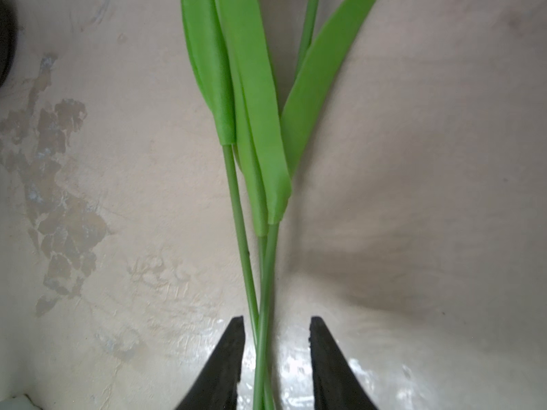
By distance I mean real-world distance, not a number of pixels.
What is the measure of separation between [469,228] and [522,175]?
2.7 centimetres

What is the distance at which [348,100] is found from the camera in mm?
111

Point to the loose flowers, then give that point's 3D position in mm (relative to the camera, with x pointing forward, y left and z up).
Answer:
(264, 178), at (101, 4, 11)

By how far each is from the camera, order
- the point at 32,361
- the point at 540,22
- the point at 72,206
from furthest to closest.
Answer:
the point at 32,361 → the point at 72,206 → the point at 540,22

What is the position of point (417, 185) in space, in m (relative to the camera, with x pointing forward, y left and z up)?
(0.102, -0.064, 0.008)

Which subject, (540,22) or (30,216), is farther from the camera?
(30,216)

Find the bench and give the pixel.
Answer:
[450, 213]

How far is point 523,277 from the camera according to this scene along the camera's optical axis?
0.091 meters

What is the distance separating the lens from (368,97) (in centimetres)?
10.8

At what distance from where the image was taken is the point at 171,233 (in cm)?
15.0

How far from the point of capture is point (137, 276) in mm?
161

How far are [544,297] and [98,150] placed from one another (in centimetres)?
25.9

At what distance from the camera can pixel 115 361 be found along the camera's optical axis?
17.1 centimetres

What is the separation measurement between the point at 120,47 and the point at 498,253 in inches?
9.56

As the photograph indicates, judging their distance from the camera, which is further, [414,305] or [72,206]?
[72,206]

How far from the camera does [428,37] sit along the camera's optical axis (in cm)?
9.9

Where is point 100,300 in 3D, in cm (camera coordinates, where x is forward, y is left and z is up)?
(17.5, 12.9, -6.7)

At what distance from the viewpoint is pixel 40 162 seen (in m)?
0.196

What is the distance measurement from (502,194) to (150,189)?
7.32 inches
